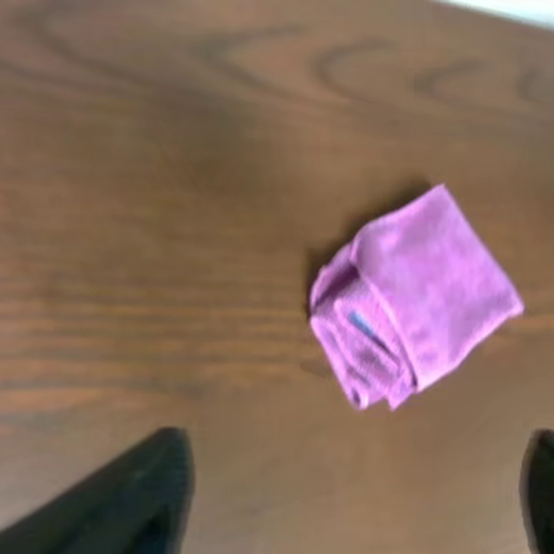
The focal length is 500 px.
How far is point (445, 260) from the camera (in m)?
0.37
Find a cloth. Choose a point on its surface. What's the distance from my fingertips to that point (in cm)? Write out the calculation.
Where the fingertips would meet: at (348, 454), depth ~ 9.5 cm
Cloth: at (413, 299), depth ~ 34.2 cm
Ahead = object depth - fingertip depth = 34.2 - 9.5 = 24.7 cm
Right of the fingertips ~ 4.1 cm
Down from the fingertips ~ -1.9 cm
Total distance = sqrt(ahead**2 + right**2 + down**2) = sqrt(24.7**2 + 4.1**2 + (-1.9)**2) = 25.1 cm
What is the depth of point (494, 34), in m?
0.53
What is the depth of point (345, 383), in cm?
34.3
